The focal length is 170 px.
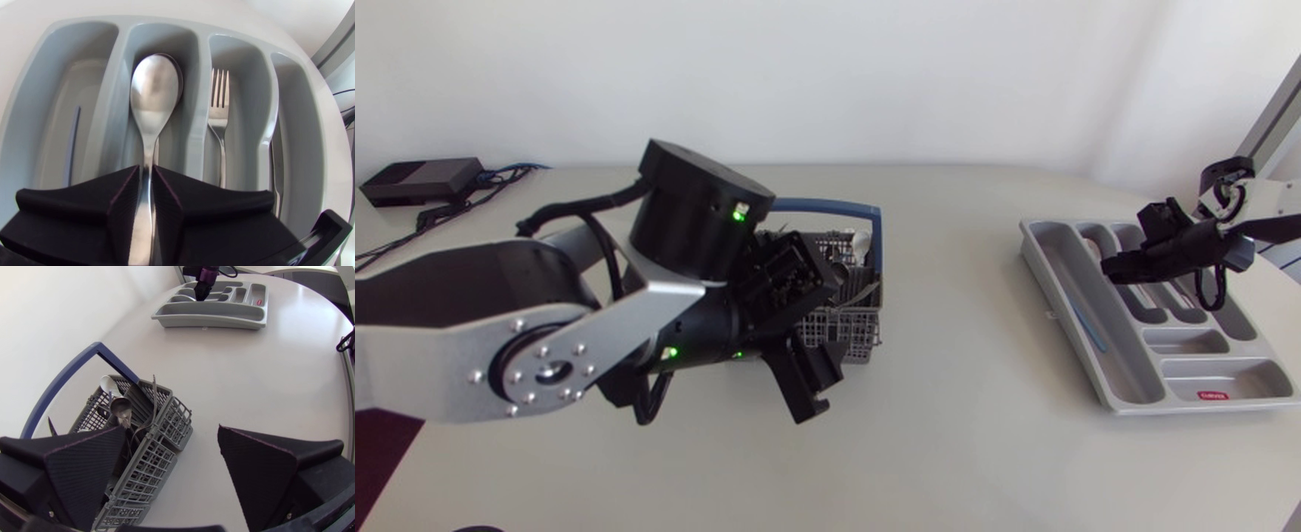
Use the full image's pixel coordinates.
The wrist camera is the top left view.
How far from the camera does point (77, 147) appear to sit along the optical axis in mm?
133

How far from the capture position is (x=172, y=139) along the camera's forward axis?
14.5cm

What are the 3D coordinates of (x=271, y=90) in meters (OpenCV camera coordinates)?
(0.082, -0.034, 0.126)

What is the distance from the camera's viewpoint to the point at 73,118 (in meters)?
0.140

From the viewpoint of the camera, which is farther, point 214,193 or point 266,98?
point 266,98

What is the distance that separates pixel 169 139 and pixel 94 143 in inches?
2.80

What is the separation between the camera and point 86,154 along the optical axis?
84 mm

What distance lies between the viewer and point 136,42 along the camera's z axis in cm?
12.6

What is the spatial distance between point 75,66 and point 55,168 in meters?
0.114

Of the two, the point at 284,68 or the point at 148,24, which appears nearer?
the point at 148,24

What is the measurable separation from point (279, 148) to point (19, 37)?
0.438 metres

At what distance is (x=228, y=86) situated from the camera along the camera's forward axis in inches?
6.28

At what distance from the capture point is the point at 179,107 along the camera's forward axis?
6.06 inches

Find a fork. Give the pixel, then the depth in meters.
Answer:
(217, 103), 0.158 meters

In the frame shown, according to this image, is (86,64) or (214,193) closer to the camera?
(214,193)

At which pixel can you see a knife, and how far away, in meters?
(277,173), 0.152 meters

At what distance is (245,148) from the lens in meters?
0.146

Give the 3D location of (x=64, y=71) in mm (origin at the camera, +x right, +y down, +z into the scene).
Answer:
(-122, -68, 144)

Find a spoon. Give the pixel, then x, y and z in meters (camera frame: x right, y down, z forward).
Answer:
(154, 85), at (-0.017, -0.037, 0.126)

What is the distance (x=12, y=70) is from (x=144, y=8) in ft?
0.764
